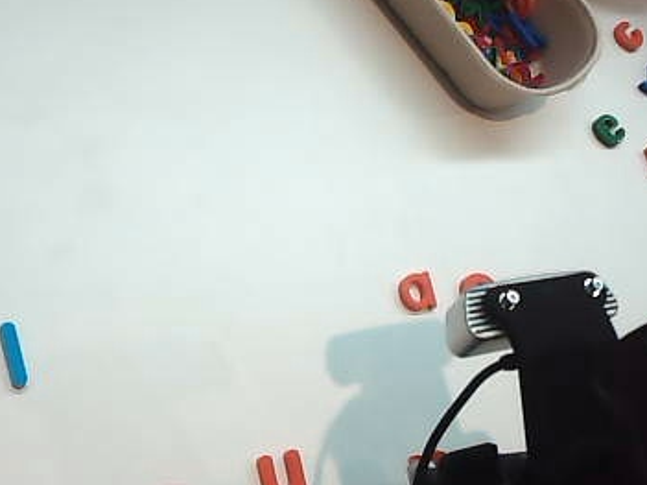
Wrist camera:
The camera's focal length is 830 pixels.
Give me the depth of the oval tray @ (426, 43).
About 56.7 cm
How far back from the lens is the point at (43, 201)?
About 43.3 cm
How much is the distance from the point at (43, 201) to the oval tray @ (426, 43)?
About 27.8 cm
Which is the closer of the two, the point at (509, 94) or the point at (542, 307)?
The point at (542, 307)
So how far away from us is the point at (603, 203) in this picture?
About 58.3 cm
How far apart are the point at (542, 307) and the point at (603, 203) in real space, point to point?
About 27.6 cm
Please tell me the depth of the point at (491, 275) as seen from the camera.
About 52.2 cm
